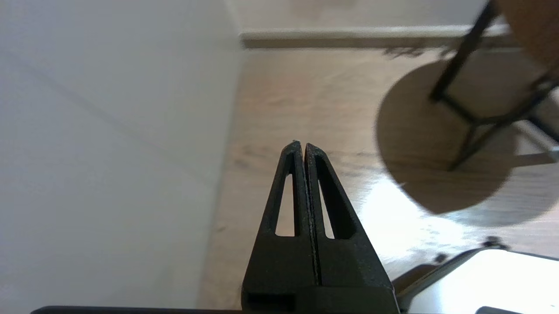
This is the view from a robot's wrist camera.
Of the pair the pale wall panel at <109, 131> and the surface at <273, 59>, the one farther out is the surface at <273, 59>.
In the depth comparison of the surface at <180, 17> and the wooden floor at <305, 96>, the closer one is the surface at <180, 17>.
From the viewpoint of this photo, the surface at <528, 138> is 751 mm away.
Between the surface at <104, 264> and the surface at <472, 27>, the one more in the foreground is the surface at <104, 264>.
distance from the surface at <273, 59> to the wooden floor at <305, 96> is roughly 187 mm
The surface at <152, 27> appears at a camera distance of 503 mm.
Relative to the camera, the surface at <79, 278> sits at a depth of 400 mm.
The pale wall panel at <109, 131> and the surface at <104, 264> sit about 211 mm from each other.
